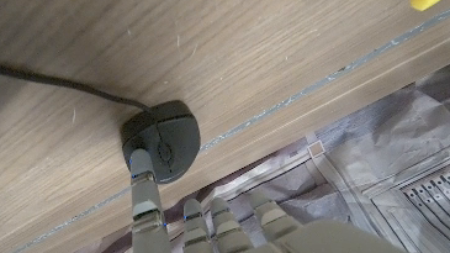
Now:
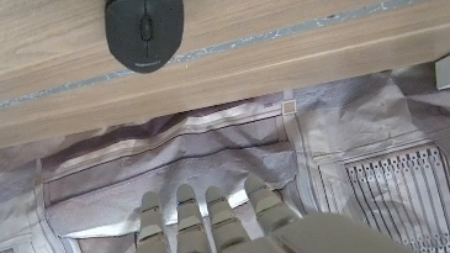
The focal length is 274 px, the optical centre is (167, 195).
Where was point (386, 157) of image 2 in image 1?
[448, 170]
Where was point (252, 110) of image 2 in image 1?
[278, 163]
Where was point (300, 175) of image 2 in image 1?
[354, 215]
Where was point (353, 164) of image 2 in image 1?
[410, 187]
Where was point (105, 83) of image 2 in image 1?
[131, 191]
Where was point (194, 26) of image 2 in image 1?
[207, 124]
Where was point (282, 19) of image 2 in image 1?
[292, 88]
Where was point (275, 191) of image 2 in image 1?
hidden
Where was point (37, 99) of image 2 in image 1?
[71, 223]
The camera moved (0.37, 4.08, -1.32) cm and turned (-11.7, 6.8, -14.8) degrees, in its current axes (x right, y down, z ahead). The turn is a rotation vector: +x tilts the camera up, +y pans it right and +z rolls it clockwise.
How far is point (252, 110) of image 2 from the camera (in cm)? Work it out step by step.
Same point in image 1: (278, 163)
Lens distortion: small, but non-square pixels can throw off triangulation
Depth by eye ~ 56.6 cm
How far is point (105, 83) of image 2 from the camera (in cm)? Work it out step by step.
Same point in image 1: (131, 191)
Lens distortion: small, but non-square pixels can throw off triangulation
Depth by eye ~ 36.3 cm
